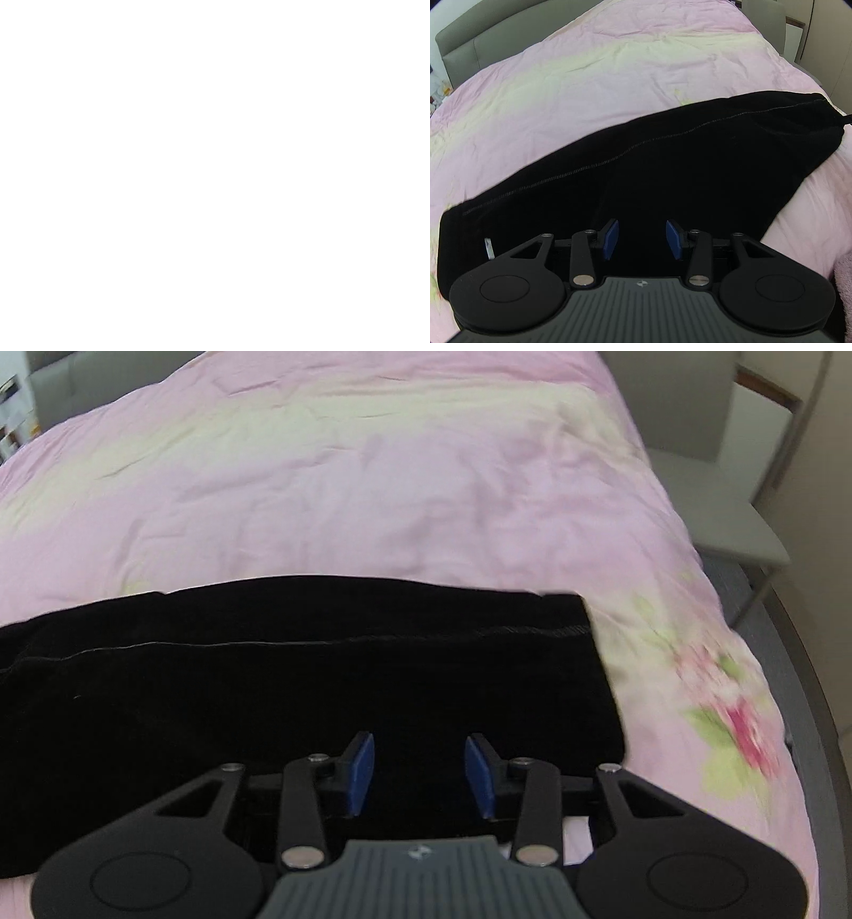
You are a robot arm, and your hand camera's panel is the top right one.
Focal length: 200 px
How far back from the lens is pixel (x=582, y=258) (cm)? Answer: That's 7.6 centimetres.
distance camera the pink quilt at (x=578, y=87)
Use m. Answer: About 0.442 metres from the camera.
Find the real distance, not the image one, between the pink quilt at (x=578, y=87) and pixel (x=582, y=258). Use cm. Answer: Roughly 46.9 centimetres.
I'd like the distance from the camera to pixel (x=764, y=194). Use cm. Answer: Roughly 24.7 centimetres.
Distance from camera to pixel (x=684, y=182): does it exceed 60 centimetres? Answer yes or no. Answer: no
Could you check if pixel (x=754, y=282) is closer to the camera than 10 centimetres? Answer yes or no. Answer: yes
